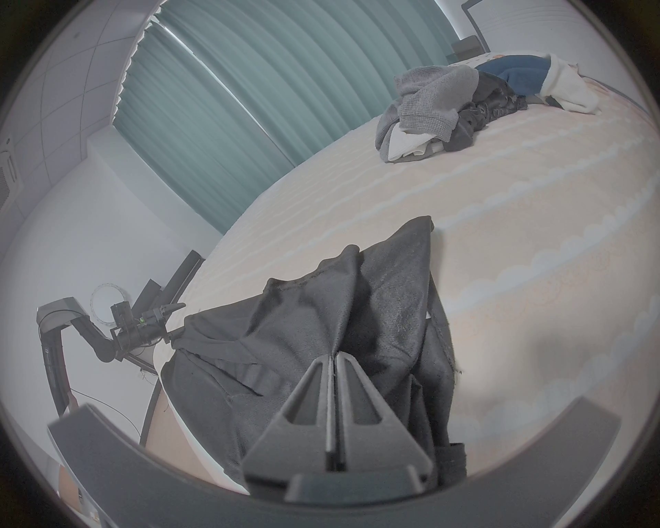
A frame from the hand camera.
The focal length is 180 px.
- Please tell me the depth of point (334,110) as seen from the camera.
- 112.4 cm.
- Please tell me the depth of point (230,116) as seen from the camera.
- 120.3 cm.
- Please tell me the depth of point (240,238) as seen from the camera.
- 69.0 cm.
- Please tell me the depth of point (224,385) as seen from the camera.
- 15.8 cm.
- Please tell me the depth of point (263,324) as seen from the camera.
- 18.6 cm.
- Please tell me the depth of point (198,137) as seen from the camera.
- 133.7 cm.
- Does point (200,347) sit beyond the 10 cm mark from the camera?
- Yes.
